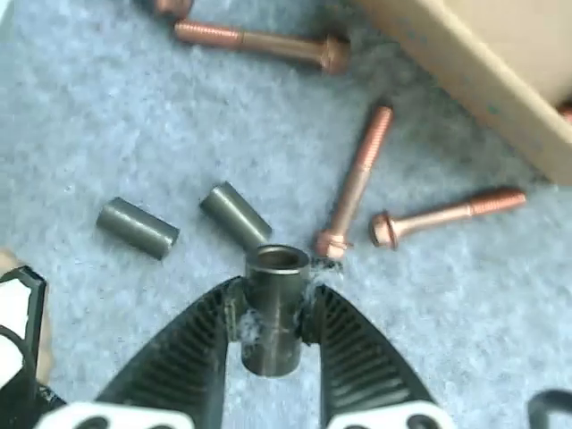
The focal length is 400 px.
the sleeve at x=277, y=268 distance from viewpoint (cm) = 10.6
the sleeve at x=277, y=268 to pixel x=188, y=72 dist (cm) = 12.2
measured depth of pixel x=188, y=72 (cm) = 18.7
